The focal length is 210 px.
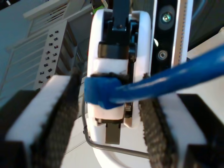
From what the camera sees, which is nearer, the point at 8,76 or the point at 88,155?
the point at 88,155

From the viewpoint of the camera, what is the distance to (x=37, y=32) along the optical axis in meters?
3.140

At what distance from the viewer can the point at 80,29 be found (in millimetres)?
3628

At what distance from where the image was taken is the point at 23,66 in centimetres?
314.1

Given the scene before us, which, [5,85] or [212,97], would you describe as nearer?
[212,97]

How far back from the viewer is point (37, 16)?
2983 millimetres

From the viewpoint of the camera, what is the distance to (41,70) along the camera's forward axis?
10.097ft

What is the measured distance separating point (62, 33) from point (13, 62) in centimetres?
82.1

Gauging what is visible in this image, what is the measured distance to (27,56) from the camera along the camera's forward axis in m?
3.142

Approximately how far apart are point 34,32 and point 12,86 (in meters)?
0.844

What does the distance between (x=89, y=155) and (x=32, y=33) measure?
2.257 m

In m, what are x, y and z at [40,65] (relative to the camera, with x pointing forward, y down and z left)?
(3.093, -0.260, 1.060)

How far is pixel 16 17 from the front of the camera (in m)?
2.929

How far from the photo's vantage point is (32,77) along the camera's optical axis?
3.170 meters

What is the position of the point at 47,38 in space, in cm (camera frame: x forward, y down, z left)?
(317.6, -66.0, 99.4)

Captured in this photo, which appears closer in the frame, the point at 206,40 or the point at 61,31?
the point at 206,40

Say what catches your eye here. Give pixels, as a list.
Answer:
- cable (174, 78)
- plug (99, 92)

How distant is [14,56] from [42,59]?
0.393 meters
